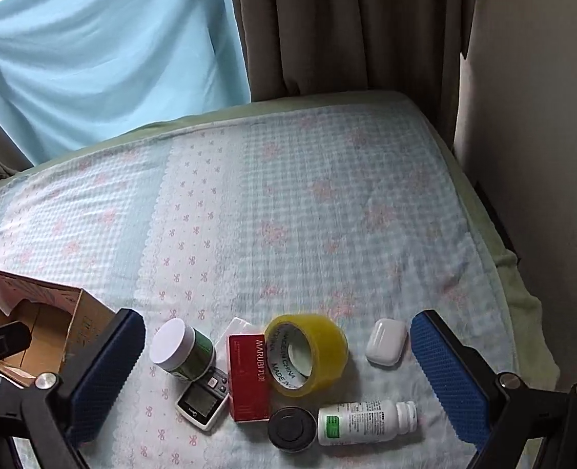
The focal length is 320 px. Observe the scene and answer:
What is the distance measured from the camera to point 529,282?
1.705 ft

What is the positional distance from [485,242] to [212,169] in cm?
52.2

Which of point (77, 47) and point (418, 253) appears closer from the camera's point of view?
point (418, 253)

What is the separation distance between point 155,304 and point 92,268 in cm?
17.7

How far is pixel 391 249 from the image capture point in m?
0.445

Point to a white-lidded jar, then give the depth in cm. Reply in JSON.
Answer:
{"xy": [180, 347], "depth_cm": 33.8}

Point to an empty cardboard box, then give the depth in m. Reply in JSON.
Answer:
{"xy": [35, 334], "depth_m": 0.435}

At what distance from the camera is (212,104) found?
994 millimetres

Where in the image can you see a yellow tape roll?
(306, 355)

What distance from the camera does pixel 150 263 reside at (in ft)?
1.645

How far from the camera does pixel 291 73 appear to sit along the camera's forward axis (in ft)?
2.411

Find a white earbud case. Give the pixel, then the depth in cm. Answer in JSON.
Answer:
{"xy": [386, 341], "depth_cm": 35.6}

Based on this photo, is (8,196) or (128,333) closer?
(128,333)

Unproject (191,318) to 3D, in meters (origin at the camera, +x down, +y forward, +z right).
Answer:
(0.123, 0.433, -0.140)

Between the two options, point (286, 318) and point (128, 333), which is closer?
point (128, 333)

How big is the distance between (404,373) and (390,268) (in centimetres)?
15.0

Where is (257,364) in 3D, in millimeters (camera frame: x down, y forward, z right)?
(147, 334, -34)

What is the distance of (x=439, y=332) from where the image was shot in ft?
0.323

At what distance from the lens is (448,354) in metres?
0.088

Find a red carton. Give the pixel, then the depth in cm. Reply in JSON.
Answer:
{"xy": [247, 378], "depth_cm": 32.7}

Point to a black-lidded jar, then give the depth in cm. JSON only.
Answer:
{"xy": [292, 428], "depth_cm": 29.2}

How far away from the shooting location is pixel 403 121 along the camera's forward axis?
61.6cm

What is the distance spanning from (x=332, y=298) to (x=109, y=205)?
51.5cm
